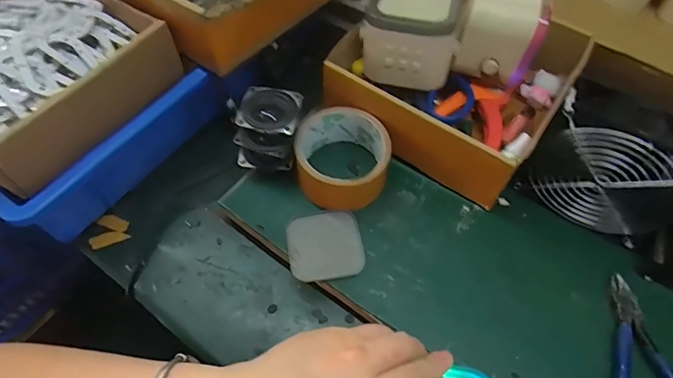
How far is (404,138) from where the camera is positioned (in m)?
0.448

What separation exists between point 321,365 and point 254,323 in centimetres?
14.6

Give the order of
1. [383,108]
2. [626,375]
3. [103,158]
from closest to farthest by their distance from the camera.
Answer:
[626,375] < [103,158] < [383,108]

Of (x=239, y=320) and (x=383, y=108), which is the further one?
(x=383, y=108)

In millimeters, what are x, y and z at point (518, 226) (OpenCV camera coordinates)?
(169, 35, 421)

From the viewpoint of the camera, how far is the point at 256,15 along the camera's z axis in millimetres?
421

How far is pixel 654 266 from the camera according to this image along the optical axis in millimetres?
389

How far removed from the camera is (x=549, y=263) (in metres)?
0.400

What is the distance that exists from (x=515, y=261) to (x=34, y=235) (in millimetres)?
795

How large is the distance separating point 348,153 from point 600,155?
0.726ft

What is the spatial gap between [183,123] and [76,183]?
0.124 m

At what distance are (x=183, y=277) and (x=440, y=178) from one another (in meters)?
0.261

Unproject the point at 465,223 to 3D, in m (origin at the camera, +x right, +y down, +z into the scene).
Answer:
(0.120, 0.032, 0.422)

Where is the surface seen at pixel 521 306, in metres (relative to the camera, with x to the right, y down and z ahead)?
(0.156, 0.099, 0.381)

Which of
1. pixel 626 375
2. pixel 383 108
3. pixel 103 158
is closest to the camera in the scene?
pixel 626 375

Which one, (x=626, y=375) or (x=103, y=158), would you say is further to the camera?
(x=103, y=158)

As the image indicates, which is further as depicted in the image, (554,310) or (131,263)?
(131,263)

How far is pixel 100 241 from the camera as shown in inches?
17.10

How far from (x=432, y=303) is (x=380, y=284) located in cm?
4.6

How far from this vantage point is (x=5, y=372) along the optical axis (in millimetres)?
295

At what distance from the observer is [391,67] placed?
0.443 metres

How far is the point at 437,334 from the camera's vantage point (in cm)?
36.9

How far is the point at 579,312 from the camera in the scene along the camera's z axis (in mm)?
375
